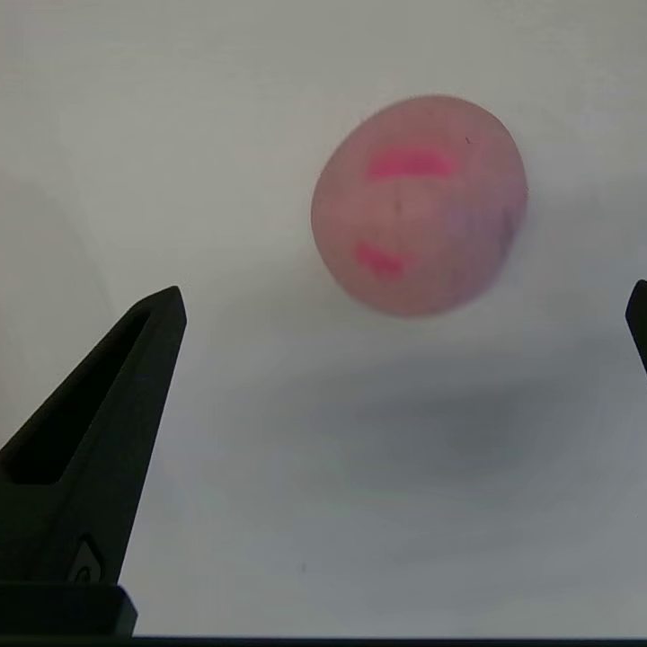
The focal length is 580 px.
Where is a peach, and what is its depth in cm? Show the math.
Position in the image: (420, 206)
Edge pixels: (371, 306), (466, 101)
Apparent size = √((466 − 371)² + (306 − 101)²) = 226 px
Real size ≈ 8.1 cm
Depth = focal length × real size / apparent size = 580 × 8.1 / 226 = 20.8 cm
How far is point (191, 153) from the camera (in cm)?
21.5
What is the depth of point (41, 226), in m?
0.222
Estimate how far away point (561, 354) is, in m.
0.224
